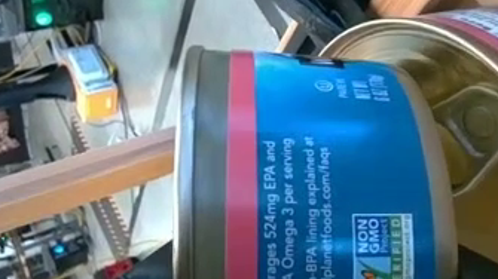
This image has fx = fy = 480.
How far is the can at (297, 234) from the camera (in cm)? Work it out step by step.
Real size ~ 4.5 cm
Edge pixels: (176, 242), (453, 226)
Apparent size = sqrt((453 - 176)**2 + (242 - 226)**2) = 277 px
Distance = focal length * real size / apparent size = 480 * 4.5 / 277 = 7.8 cm
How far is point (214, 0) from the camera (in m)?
1.89
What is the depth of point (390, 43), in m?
0.12
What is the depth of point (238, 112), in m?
0.08
